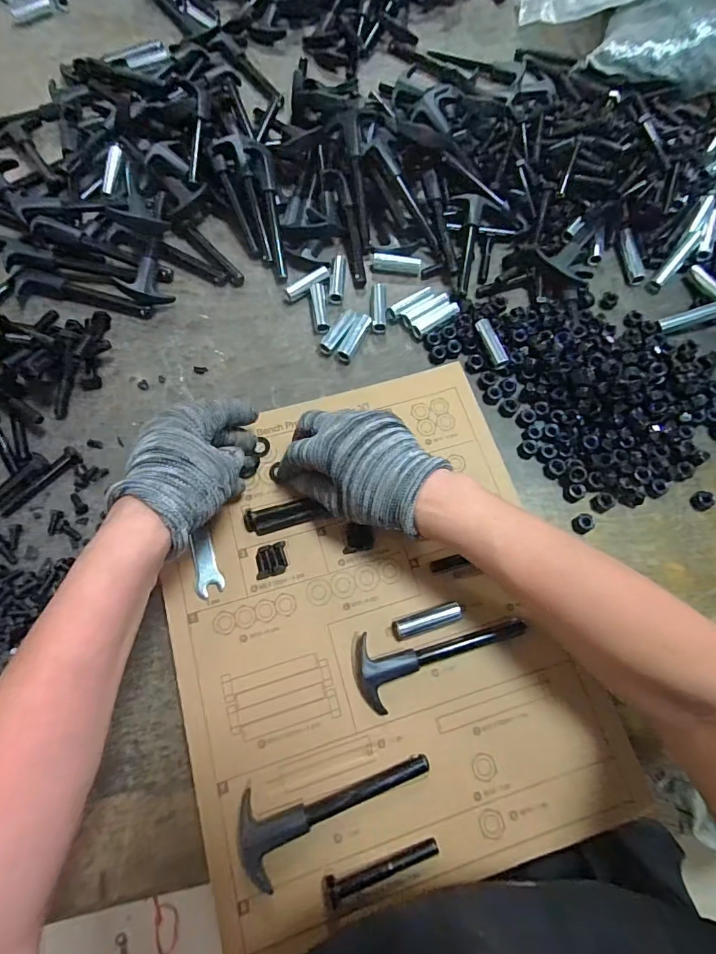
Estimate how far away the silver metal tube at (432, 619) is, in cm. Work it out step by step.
Opposite edges: (392, 632), (463, 608)
Real size ≈ 5.8 cm
Size in the image = √((463 - 392)² + (632 - 608)²) = 75 px
Focal length ≈ 460 px
Depth = focal length × real size / size in the image = 460 × 5.8 / 75 = 35.6 cm
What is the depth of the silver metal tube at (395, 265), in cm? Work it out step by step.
Opposite edges: (370, 262), (422, 268)
Real size ≈ 5.5 cm
Size in the image = √((422 - 370)² + (268 - 262)²) = 52 px
Depth = focal length × real size / size in the image = 460 × 5.5 / 52 = 48.7 cm
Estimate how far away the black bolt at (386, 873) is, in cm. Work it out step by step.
Opposite edges: (324, 898), (434, 838)
Real size ≈ 8.1 cm
Size in the image = √((434 - 324)² + (898 - 838)²) = 125 px
Depth = focal length × real size / size in the image = 460 × 8.1 / 125 = 29.8 cm
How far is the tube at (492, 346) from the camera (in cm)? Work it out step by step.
Opposite edges: (480, 318), (503, 368)
Real size ≈ 5.2 cm
Size in the image = √((503 - 480)² + (368 - 318)²) = 55 px
Depth = focal length × real size / size in the image = 460 × 5.2 / 55 = 43.5 cm
